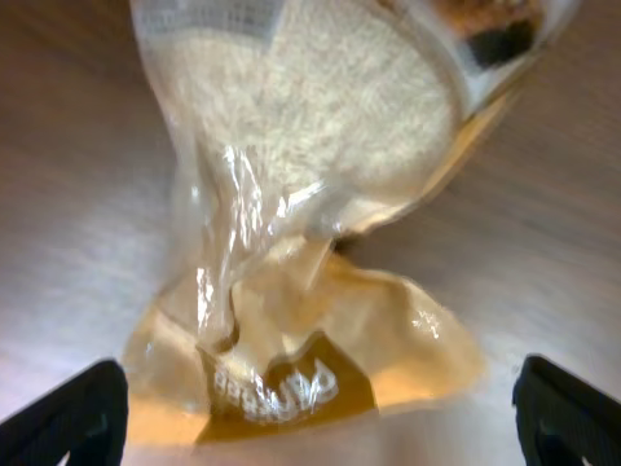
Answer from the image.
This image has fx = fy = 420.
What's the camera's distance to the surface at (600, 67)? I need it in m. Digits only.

0.140

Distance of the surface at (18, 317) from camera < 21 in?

yes

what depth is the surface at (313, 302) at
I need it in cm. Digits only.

20.2

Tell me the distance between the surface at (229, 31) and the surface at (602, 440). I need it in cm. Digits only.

15.6

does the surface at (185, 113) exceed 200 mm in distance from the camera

no

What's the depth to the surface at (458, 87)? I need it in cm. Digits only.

14.6

